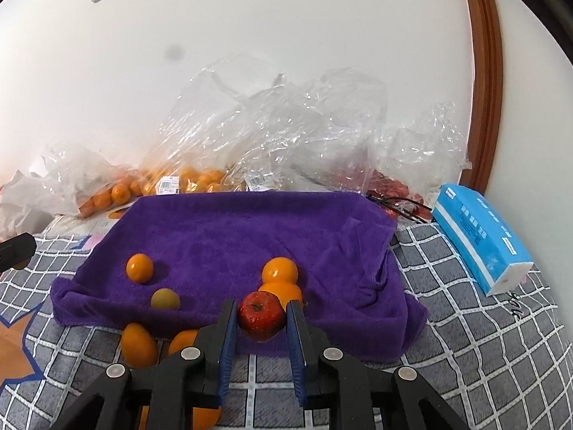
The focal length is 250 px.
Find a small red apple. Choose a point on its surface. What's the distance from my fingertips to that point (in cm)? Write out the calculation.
Where the fingertips would meet: at (263, 312), depth ≈ 12.9 cm
Small red apple: at (262, 317), depth ≈ 10.5 cm
Ahead = object depth - fingertip depth = 10.5 - 12.9 = -2.4 cm
Right of the fingertips ≈ -0.1 cm
Down from the fingertips ≈ -0.5 cm
Distance = sqrt(ahead^2 + right^2 + down^2) = sqrt((-2.4)^2 + (-0.1)^2 + (-0.5)^2) = 2.5 cm
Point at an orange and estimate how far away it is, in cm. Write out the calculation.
Pixel: (280, 268)
Opposite edges: (263, 269), (298, 270)
Size in pixels = sqrt((298 - 263)^2 + (270 - 269)^2) = 35 px
Actual size ≈ 3.1 cm
Distance from the camera = focal length * actual size / size in pixels = 250 * 3.1 / 35 = 22.1 cm
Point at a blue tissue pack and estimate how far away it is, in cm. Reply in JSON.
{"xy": [463, 210], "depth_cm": 23.2}
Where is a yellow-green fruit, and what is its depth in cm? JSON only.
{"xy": [164, 299], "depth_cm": 20.7}
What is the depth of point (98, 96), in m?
0.38
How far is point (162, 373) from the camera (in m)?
0.06
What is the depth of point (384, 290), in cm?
20.5
